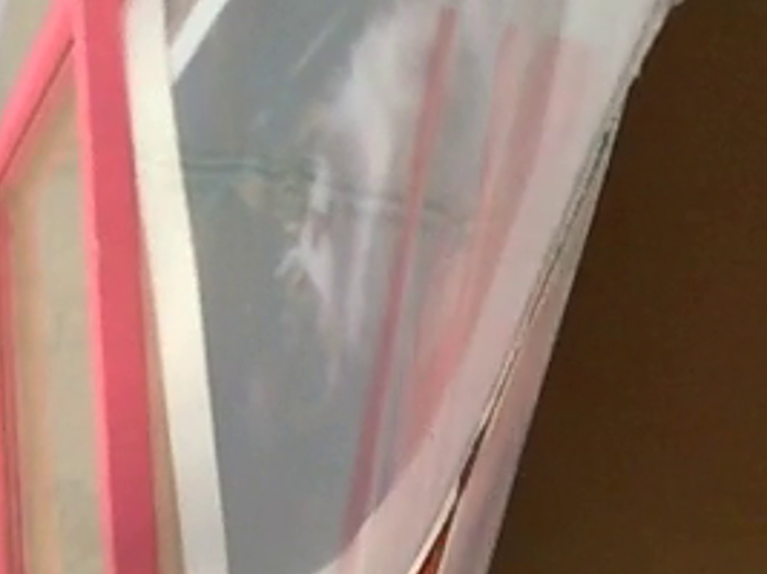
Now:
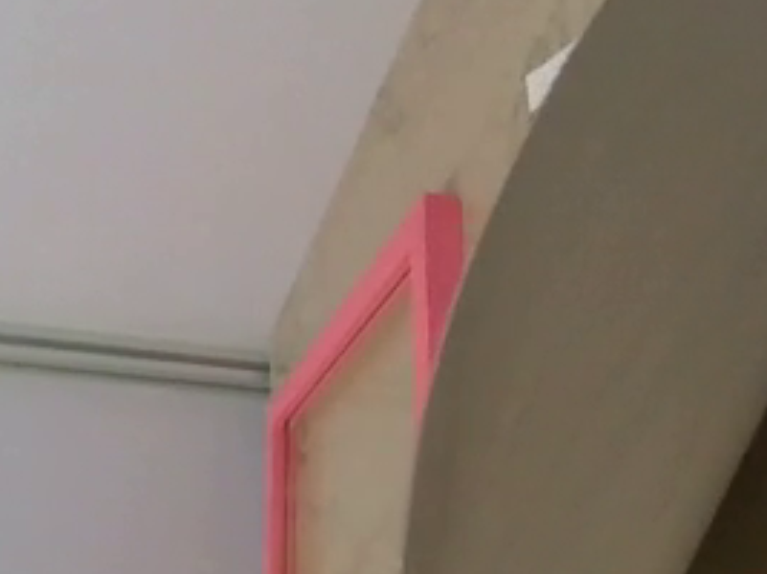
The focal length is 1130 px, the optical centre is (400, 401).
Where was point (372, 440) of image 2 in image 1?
[63, 205]
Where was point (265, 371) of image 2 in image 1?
out of view
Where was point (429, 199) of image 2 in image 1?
out of view
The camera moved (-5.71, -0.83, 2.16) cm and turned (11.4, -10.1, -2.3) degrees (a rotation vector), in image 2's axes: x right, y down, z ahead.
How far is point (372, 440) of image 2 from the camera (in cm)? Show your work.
Match in image 1: (63, 205)
Lens distortion: small
Without the rotation = (63, 205) rotated by (-11.4, 10.1, 2.3) degrees = (278, 426)
Disparity in x = 278 - 372 = -94 px
Pixels from centre = 278 - 400 = -122 px
Depth = (focal length × move right - pixels from centre × move ahead) / disparity = (1130 × (-5.71) - (-122) × 2.16) / (-94) = (-6452.3 - (-263.52)) / (-94) = -6188.78 / (-94) = 65.8 cm
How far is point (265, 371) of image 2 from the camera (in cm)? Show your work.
Match in image 1: out of view, so can't triangulate
Depth ≈ 96.2 cm
